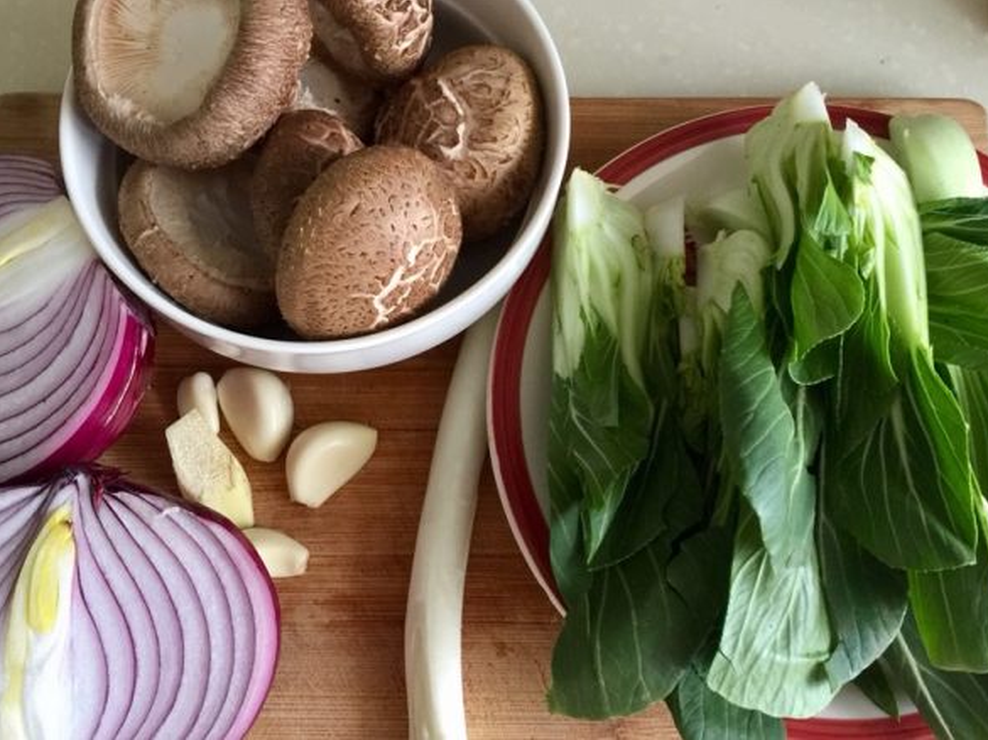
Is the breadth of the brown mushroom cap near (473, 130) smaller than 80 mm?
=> yes
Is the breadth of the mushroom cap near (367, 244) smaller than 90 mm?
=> yes
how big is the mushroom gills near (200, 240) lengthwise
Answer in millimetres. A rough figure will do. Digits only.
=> 52
